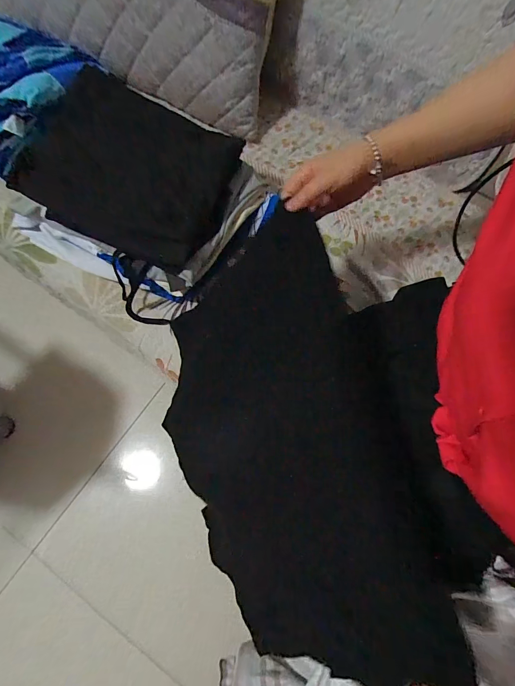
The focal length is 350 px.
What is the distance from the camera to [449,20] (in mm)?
551

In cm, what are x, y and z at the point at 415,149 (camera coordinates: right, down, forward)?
(18.6, -22.6, 41.3)

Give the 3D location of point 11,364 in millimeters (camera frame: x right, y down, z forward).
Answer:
(-761, 69, 1129)

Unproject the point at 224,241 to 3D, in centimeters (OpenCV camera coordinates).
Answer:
(-5.3, -16.8, 59.3)

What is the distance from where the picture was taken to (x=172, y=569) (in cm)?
96.8

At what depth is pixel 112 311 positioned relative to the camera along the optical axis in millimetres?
640

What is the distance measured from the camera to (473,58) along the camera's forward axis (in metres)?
0.563

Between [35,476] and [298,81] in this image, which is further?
[35,476]

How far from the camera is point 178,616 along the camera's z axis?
905 mm

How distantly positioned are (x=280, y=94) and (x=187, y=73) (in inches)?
7.87

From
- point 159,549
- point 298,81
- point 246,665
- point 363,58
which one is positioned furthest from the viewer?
point 159,549

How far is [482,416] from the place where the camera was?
0.746 ft

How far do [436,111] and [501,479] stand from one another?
37.8cm

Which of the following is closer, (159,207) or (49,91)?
(159,207)

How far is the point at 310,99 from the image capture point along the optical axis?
0.752 metres

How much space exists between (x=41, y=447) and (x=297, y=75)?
3.832 feet

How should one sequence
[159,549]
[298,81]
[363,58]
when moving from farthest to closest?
[159,549], [298,81], [363,58]

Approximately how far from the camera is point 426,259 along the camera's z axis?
65.0 centimetres

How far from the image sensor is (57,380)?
1.076 metres

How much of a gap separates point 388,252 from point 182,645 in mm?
1057

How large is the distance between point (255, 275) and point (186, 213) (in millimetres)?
148

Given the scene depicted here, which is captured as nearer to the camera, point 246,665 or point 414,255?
point 246,665

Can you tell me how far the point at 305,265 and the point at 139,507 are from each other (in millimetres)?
835
